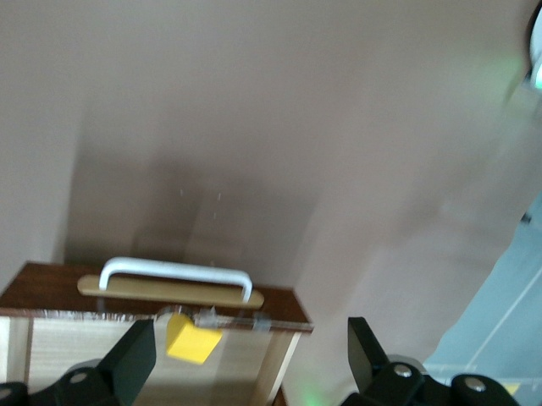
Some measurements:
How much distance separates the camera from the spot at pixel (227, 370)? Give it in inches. 18.5 in.
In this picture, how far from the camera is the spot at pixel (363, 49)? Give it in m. 0.448 m.
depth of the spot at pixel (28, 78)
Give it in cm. 36.9 cm.
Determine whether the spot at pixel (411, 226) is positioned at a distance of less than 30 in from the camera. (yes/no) Yes.
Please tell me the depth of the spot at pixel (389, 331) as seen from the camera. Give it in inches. 28.6 in.
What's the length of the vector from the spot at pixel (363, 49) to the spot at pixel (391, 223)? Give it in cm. 30.4 cm.
